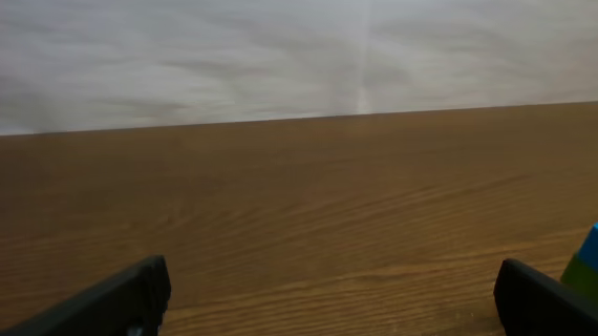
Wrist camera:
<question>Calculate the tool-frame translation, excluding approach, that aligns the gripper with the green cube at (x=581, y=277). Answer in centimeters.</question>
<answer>16.8 cm right / 10.5 cm down.</answer>
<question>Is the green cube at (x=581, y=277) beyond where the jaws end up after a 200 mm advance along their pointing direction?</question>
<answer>Nope.</answer>
